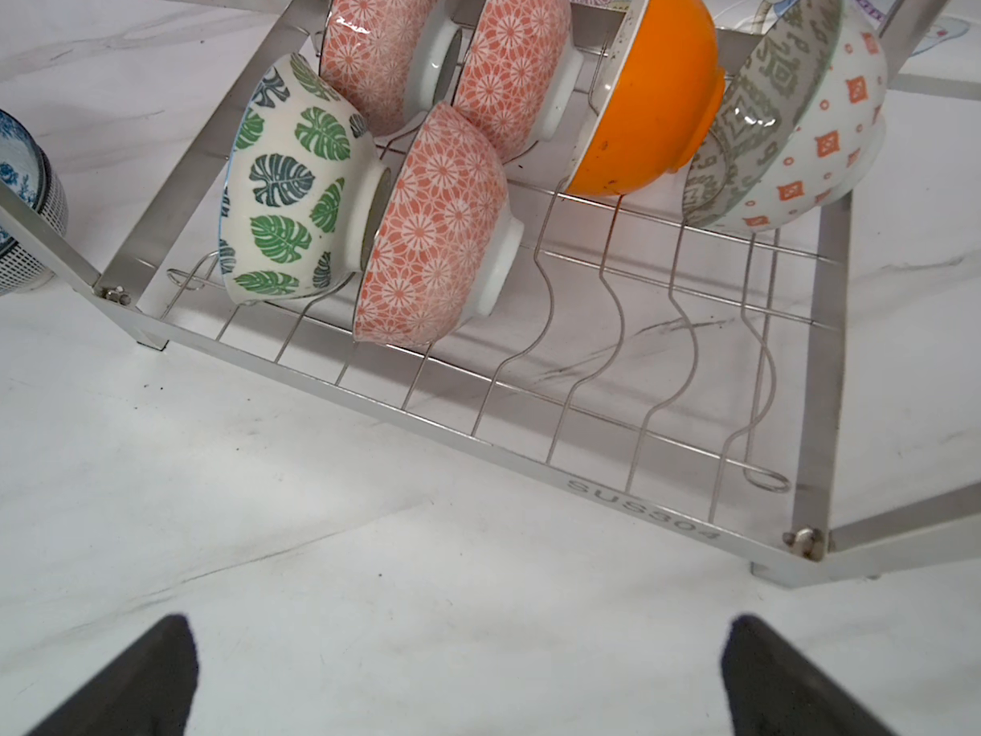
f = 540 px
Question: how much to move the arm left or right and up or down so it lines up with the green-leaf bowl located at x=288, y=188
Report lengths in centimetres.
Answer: 7.5 cm left, 4.0 cm up

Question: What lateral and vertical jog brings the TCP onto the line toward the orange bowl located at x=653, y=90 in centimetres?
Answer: 9.0 cm right, 7.4 cm up

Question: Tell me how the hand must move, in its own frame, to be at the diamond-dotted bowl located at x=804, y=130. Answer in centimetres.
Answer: 14.8 cm right, 6.1 cm up, 18.4 cm forward

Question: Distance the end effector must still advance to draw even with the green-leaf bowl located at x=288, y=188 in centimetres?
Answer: 17.2 cm

